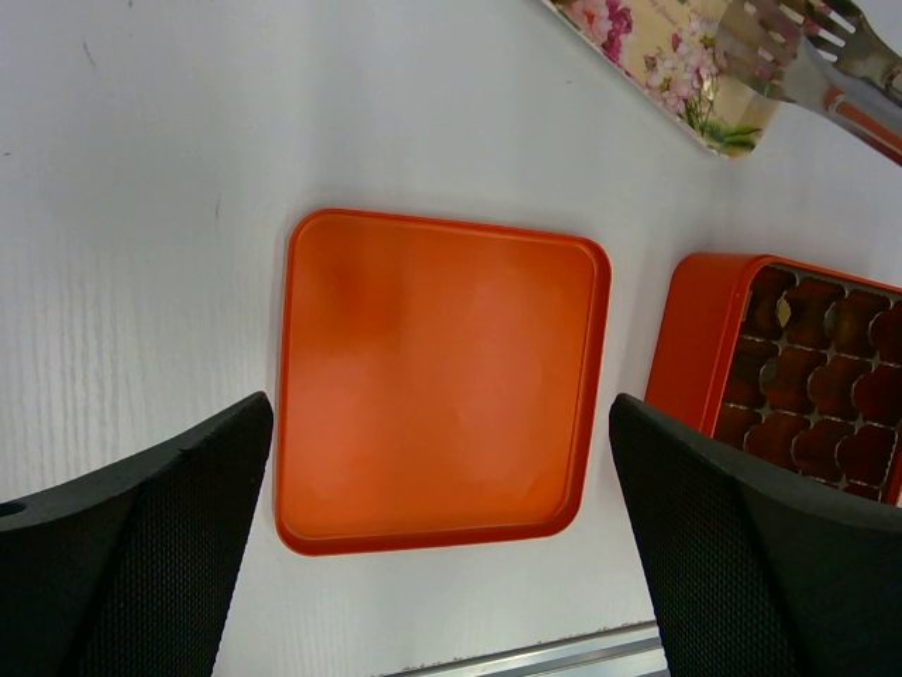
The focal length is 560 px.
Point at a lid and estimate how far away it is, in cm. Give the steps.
Location: (443, 339)
Edges: (428, 545), (452, 222)
Size in pixels = √((452 - 428)² + (545 - 222)²) = 324 px
Real size ≈ 18.8 cm
Distance = focal length × real size / size in pixels = 560 × 18.8 / 324 = 32.5 cm
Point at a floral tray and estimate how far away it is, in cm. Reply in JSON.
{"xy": [658, 41], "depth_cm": 32.0}
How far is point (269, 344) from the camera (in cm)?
28.1
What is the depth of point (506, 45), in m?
0.29
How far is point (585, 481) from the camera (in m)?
0.36
